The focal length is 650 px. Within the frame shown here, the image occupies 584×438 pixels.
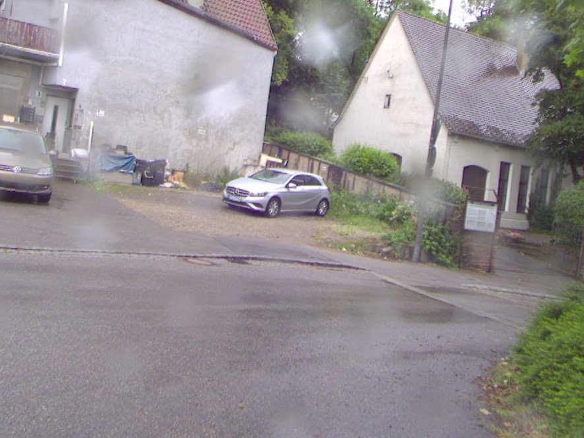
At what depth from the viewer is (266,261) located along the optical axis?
44.0 feet

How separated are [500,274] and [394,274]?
6.55 meters

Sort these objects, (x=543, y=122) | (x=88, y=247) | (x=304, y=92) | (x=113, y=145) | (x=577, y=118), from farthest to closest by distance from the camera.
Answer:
1. (x=304, y=92)
2. (x=543, y=122)
3. (x=577, y=118)
4. (x=113, y=145)
5. (x=88, y=247)

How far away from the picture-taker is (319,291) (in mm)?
10596

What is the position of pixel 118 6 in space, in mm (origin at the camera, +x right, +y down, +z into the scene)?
(-6763, -7927, 24544)

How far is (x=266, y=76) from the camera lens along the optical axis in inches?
1113

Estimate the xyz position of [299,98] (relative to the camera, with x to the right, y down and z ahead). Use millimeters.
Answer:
(593, -9159, 50826)

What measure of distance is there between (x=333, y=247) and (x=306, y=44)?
36.1 metres

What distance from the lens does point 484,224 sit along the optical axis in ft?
64.6

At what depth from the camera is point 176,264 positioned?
10641 mm

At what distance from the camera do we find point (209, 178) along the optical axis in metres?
27.4

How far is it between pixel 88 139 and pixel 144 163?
91.2 inches

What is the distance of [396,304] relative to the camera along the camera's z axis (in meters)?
10.4

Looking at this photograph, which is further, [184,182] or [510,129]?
[510,129]

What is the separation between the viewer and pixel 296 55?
51.3 meters

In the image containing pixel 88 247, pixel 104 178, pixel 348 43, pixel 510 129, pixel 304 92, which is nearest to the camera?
pixel 88 247

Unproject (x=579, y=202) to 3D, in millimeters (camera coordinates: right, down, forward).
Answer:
(9607, -550, 22334)

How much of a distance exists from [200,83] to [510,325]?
63.3 feet

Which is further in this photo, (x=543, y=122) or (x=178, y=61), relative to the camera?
(x=543, y=122)

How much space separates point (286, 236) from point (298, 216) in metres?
4.24

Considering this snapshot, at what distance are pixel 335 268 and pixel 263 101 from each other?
1537cm

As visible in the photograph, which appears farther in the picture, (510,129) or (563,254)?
(510,129)

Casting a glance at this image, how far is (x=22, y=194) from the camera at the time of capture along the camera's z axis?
47.4 feet
